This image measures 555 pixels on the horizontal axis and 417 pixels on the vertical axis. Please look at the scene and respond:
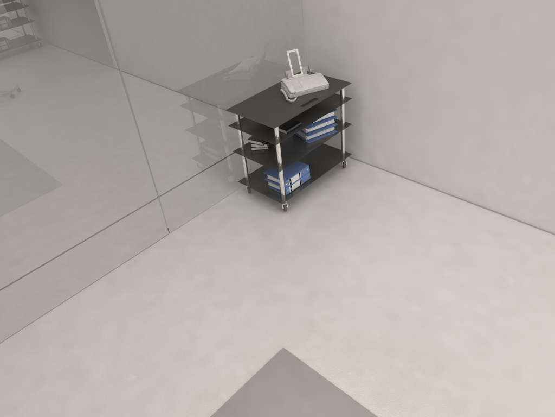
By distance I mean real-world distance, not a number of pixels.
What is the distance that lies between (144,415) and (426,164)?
2.98m

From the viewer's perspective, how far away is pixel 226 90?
158 inches

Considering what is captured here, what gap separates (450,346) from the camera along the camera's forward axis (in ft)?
9.85

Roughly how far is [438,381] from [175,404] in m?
1.56

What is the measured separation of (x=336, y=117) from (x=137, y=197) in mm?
1841

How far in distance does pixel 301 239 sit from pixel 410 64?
1.65 m

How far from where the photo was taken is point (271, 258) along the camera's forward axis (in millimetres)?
3776

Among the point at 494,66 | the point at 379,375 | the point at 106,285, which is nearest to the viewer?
the point at 379,375

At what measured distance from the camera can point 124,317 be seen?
11.3 ft

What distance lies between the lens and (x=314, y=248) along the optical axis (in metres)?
3.82

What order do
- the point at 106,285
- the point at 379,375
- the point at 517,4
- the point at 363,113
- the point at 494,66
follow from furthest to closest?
the point at 363,113 > the point at 106,285 > the point at 494,66 > the point at 517,4 > the point at 379,375

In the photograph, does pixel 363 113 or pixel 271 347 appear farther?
pixel 363 113

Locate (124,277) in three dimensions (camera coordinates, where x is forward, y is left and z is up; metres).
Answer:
(3.76, 1.20, -0.54)

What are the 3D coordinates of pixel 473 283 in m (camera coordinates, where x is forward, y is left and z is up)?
(3.39, -1.39, -0.53)

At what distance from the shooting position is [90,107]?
3.19m

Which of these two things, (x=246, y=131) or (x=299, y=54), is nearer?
(x=246, y=131)

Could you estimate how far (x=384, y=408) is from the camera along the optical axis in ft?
8.93

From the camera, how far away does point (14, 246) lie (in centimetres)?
316

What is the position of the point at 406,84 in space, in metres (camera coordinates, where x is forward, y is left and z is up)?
(3.95, -1.06, 1.01)

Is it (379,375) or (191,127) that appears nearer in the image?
(379,375)

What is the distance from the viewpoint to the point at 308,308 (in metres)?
3.35

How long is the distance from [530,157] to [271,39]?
2.28 metres

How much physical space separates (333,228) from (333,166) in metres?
0.75
